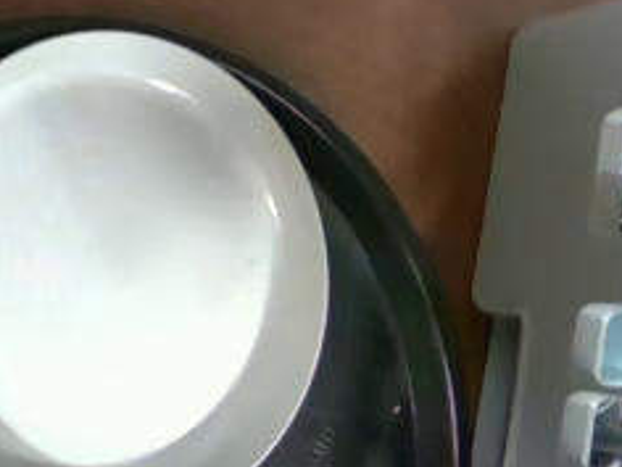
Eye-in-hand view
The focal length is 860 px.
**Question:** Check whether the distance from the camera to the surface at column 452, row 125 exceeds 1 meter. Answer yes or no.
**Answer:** no

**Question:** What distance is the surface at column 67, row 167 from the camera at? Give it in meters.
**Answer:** 0.325 meters from the camera.

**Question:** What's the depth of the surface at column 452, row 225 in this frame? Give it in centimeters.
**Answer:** I'd estimate 47.3 centimeters.

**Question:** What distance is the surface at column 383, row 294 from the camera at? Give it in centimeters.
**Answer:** The camera is 42.6 centimeters from the surface at column 383, row 294.

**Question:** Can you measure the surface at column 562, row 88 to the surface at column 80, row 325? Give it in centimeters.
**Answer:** Roughly 27.8 centimeters in a straight line.

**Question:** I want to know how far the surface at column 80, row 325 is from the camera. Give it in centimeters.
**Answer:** 32.3 centimeters or so.

